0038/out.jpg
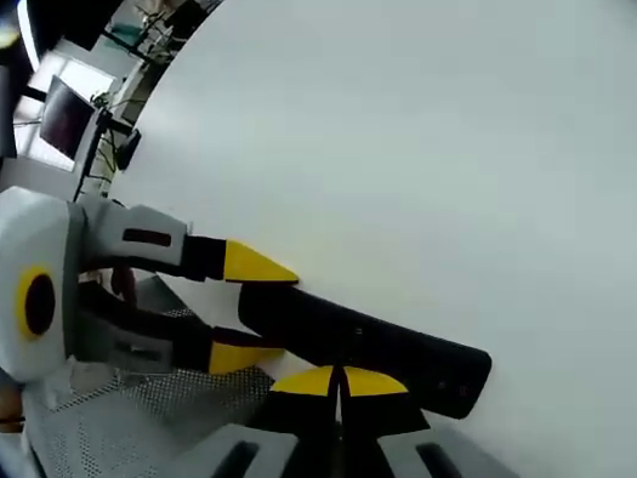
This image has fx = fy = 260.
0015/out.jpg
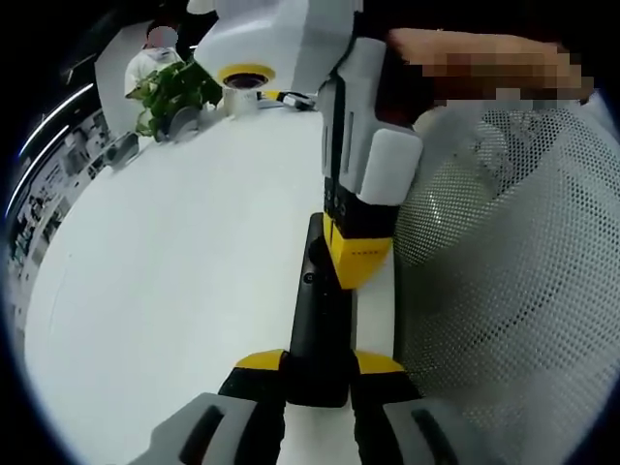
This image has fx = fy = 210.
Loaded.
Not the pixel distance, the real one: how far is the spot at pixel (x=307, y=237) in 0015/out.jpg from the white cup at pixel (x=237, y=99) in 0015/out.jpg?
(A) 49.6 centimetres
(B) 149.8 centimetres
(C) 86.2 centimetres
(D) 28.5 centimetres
(A) 49.6 centimetres
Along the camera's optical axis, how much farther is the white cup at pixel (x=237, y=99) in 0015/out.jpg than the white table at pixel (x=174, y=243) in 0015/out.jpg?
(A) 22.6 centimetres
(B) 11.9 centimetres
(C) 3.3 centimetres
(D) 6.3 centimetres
(A) 22.6 centimetres
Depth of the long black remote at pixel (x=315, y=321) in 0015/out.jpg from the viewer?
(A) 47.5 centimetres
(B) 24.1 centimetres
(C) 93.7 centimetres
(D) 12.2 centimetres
(D) 12.2 centimetres
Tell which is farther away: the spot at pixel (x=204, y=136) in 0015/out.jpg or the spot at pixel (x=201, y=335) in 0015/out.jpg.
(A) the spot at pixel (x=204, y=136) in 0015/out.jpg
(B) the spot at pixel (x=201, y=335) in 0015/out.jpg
(A) the spot at pixel (x=204, y=136) in 0015/out.jpg
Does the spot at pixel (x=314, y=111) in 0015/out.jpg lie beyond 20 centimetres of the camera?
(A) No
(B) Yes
(B) Yes
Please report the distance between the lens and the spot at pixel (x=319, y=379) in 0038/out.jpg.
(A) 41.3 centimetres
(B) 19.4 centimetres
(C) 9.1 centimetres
(C) 9.1 centimetres
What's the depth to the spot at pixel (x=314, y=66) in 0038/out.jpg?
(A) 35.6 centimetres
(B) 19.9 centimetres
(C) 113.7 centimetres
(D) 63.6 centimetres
(B) 19.9 centimetres
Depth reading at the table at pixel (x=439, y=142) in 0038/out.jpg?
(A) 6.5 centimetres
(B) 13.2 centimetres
(B) 13.2 centimetres
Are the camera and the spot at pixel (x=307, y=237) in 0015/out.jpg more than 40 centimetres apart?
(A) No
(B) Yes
(A) No
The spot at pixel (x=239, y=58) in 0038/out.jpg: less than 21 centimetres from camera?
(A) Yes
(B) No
(B) No
